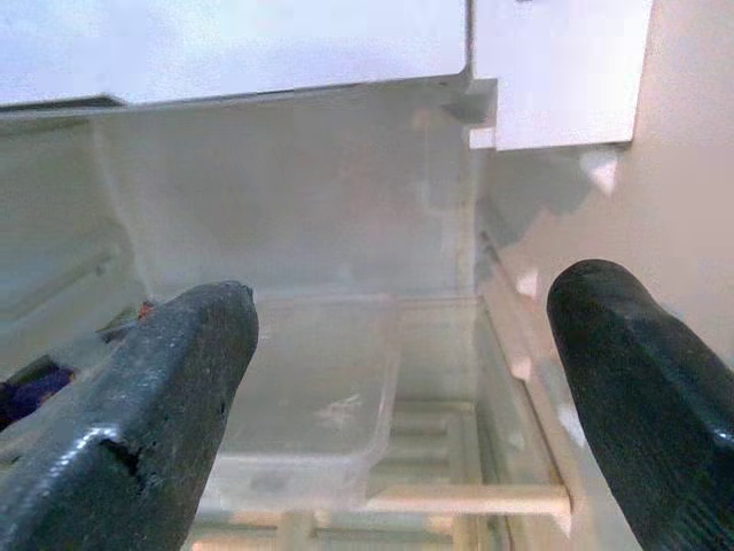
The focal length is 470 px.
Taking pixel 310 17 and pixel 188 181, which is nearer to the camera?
pixel 310 17

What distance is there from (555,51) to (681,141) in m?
0.04

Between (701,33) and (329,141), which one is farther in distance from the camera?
(329,141)

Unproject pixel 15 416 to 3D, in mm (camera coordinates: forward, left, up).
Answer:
(300, 228, -93)

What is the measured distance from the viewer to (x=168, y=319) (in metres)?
0.07

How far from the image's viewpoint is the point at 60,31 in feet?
0.41

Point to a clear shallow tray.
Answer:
[315, 432]

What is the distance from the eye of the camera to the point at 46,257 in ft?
1.26

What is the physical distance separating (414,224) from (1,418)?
1.103 feet

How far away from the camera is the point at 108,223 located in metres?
0.46

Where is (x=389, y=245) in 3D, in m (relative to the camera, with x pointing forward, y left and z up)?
(0.432, -0.022, 0.025)

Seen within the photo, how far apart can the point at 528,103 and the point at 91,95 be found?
12.4 cm

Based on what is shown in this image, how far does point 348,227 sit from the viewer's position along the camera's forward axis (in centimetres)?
43.1

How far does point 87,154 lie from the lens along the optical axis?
1.414 feet

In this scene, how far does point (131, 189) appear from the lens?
44.7 cm

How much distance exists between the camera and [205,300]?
0.265 feet

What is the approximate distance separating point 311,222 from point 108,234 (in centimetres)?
20.5

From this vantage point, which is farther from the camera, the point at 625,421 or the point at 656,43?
the point at 656,43
